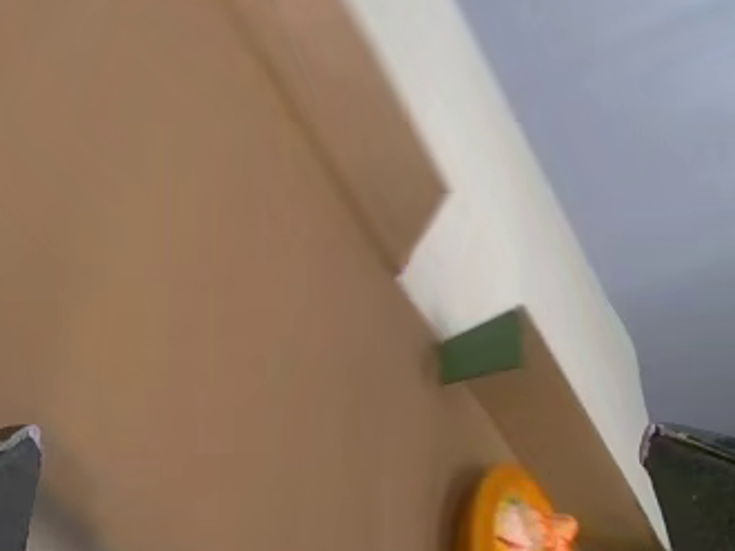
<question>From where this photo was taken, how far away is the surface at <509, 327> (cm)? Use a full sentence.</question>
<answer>Looking through the camera, the surface at <509, 327> is about 39 centimetres away.</answer>
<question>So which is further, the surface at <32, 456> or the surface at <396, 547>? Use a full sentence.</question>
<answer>As for the surface at <32, 456> and the surface at <396, 547>, the farther away is the surface at <396, 547>.</answer>
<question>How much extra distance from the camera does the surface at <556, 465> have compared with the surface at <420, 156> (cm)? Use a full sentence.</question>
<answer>From the camera, the surface at <556, 465> is more distant than the surface at <420, 156> by 10 centimetres.</answer>
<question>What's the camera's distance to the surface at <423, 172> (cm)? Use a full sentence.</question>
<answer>The distance between the camera and the surface at <423, 172> comes out to 36 centimetres.</answer>
